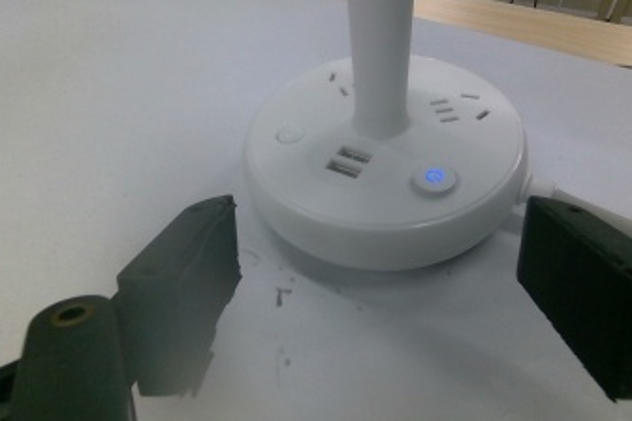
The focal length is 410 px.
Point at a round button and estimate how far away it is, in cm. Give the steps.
Pixel: (435, 179)
Opposite edges: (412, 179), (456, 179)
Apparent size = 456 - 412 = 44 px
Actual size ≈ 1.5 cm
Depth = focal length × actual size / apparent size = 410 × 1.5 / 44 = 14.0 cm
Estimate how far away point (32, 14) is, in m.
0.358
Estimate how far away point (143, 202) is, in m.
0.189
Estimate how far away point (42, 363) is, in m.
0.052
